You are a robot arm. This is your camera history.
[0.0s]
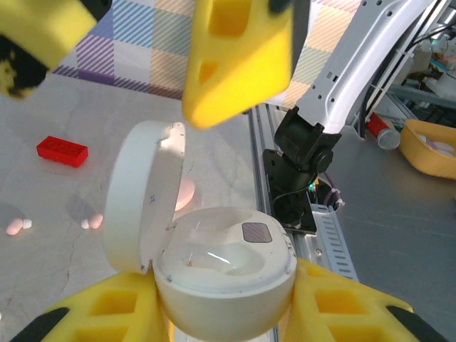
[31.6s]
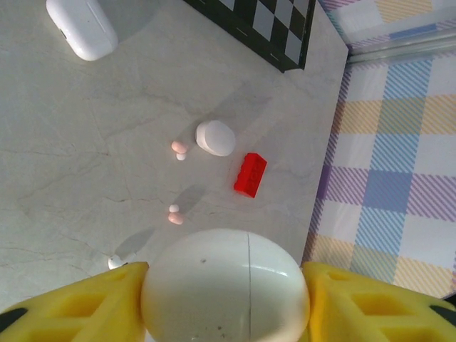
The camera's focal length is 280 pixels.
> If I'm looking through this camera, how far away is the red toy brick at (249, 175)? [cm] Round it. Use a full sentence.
By my estimate, the red toy brick at (249, 175) is 43 cm from the camera.
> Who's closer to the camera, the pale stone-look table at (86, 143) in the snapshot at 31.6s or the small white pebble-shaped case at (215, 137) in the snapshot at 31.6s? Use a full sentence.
Of the two, the pale stone-look table at (86, 143) in the snapshot at 31.6s and the small white pebble-shaped case at (215, 137) in the snapshot at 31.6s, the one nearest the camera is the pale stone-look table.
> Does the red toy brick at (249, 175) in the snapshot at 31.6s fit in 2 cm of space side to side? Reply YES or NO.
NO
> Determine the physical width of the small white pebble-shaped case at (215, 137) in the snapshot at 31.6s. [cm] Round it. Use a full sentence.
The estimated width of the small white pebble-shaped case at (215, 137) in the snapshot at 31.6s is 4 cm.
